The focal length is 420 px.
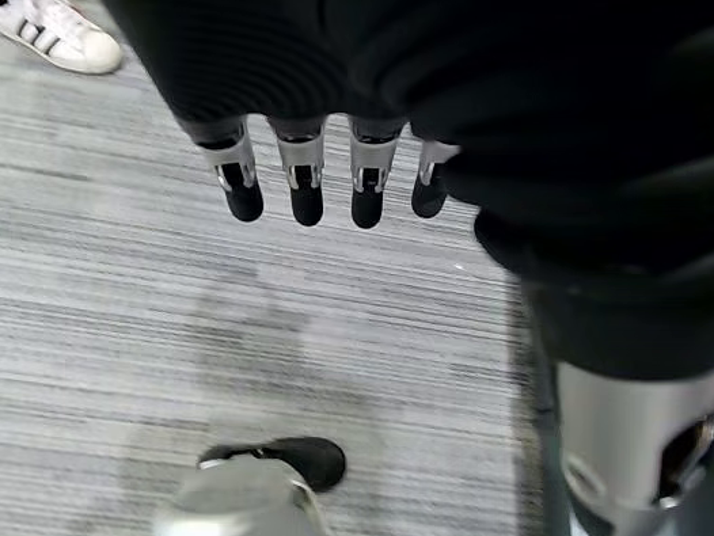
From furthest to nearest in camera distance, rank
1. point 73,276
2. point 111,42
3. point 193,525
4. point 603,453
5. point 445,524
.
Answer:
point 111,42 > point 73,276 > point 445,524 > point 193,525 > point 603,453

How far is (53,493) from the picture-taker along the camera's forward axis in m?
0.493

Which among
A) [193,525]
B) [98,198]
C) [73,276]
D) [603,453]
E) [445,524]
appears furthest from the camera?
[98,198]

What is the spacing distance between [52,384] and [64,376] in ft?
0.052

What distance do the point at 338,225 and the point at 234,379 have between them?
297 millimetres

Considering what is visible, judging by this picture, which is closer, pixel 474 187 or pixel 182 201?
pixel 474 187

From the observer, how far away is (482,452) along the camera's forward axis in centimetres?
59.1

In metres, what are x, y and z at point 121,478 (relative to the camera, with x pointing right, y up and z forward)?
(-0.287, -0.257, 0.511)

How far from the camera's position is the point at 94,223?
648 mm

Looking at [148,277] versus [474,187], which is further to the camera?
[148,277]

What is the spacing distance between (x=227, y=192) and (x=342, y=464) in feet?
1.602

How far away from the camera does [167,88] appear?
0.257 ft

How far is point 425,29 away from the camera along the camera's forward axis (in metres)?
0.052

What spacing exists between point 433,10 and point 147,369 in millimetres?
618

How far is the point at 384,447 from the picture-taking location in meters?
0.574

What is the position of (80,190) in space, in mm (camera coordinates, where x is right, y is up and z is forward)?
(-433, 121, 668)

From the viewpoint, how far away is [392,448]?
0.575 meters

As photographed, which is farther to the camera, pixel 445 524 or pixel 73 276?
pixel 73 276

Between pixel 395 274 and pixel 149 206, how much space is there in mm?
407

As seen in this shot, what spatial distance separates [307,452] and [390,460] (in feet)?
0.371

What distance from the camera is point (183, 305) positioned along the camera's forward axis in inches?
24.14

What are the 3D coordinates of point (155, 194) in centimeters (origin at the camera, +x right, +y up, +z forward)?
(-32.5, 11.8, 68.6)

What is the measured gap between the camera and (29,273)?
1.964 feet
